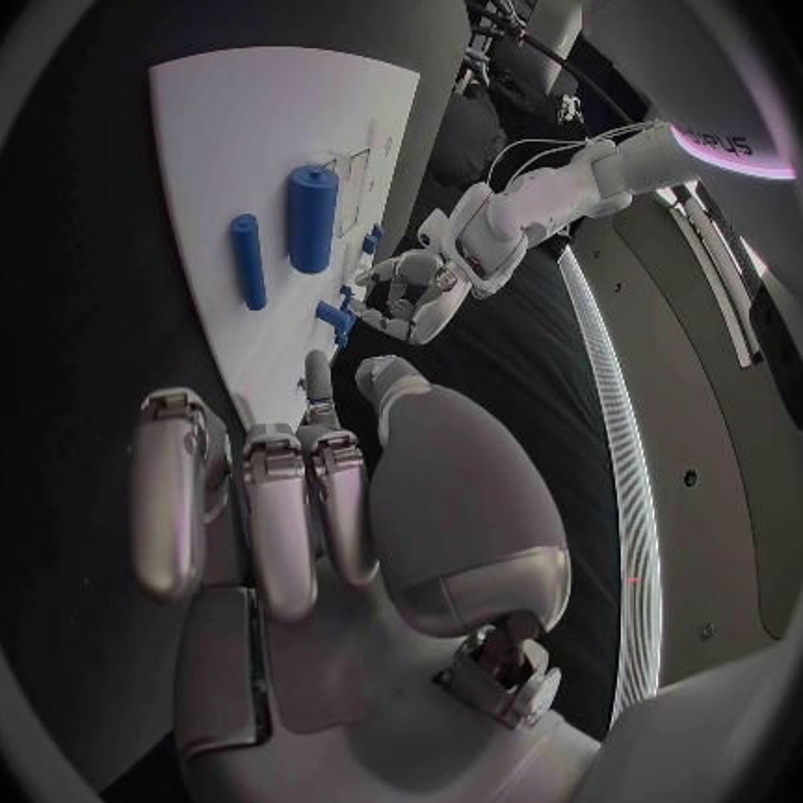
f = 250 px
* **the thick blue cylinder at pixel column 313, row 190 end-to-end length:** 62mm.
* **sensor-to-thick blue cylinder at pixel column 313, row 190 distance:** 131mm.
